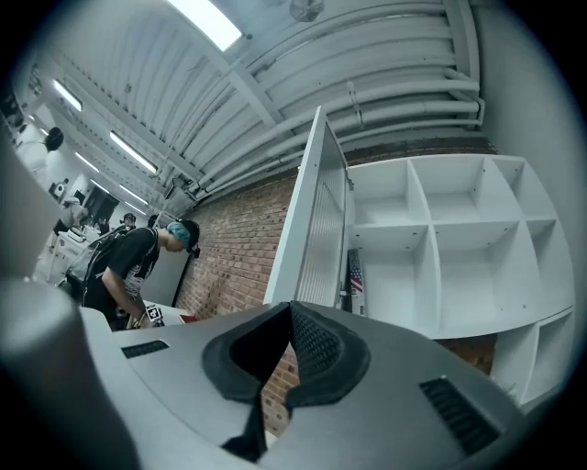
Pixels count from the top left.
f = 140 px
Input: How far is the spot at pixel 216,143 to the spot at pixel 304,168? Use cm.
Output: That's roughly 216.4 centimeters.
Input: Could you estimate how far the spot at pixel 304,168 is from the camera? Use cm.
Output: Looks like 23.9 centimeters.
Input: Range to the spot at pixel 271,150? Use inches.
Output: About 49.2 inches.
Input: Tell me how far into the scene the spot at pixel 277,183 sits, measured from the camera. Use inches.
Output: 56.7 inches from the camera.
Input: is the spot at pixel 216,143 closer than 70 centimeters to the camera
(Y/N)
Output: N
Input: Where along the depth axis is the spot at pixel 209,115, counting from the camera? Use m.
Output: It's roughly 1.271 meters from the lens.
